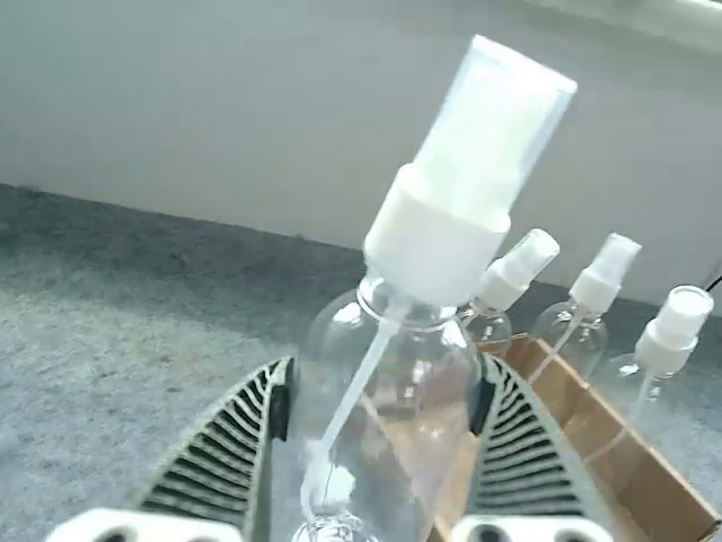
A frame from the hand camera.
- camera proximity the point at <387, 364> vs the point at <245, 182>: the point at <387, 364>
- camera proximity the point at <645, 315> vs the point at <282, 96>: the point at <282, 96>
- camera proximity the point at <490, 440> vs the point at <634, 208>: the point at <490, 440>
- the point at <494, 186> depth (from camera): 79 mm
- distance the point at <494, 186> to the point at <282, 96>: 388 mm
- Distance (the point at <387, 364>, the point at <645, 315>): 506 mm
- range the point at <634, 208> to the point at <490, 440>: 457 mm
